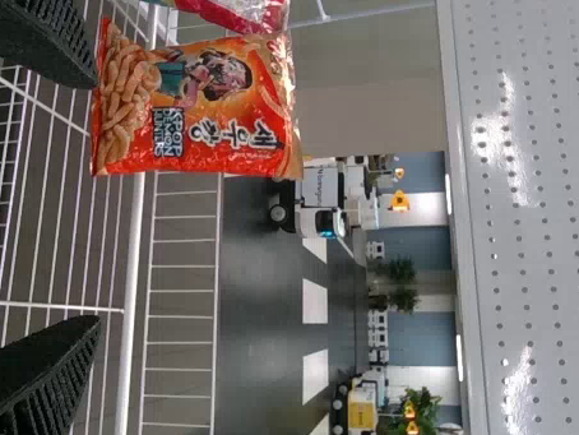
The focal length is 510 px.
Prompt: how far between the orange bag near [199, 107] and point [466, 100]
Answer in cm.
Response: ~27.4 cm

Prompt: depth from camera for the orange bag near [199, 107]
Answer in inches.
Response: ~20.1 in

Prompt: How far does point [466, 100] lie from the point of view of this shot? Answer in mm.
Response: ~512 mm

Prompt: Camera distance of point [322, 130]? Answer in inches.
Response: ~81.7 in

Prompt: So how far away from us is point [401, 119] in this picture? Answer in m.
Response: ~1.922 m

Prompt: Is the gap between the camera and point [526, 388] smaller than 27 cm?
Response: no

